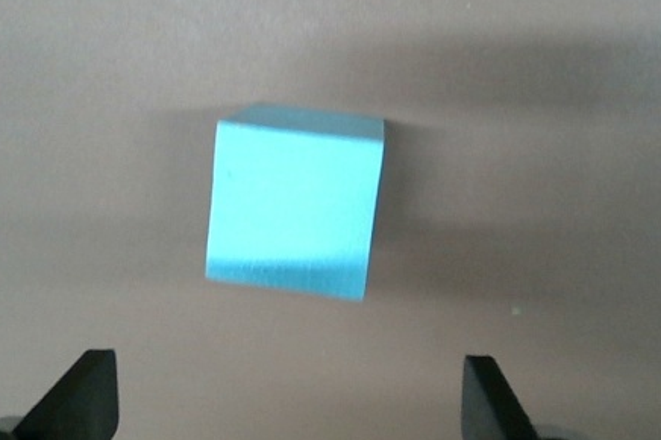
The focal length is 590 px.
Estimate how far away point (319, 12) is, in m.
0.254
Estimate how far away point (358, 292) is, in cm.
21.3
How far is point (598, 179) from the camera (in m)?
0.256
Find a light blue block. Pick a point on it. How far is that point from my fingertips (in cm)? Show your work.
Where the fingertips would meet: at (290, 385), depth ≈ 16.4 cm
Light blue block: at (297, 170), depth ≈ 20.6 cm
Ahead = object depth − fingertip depth = 20.6 − 16.4 = 4.2 cm
Right of the fingertips ≈ 0.0 cm
Down from the fingertips ≈ -5.9 cm
Total distance = √(ahead² + right² + down²) = √(4.2² + 0.0² + (-5.9)²) = 7.2 cm
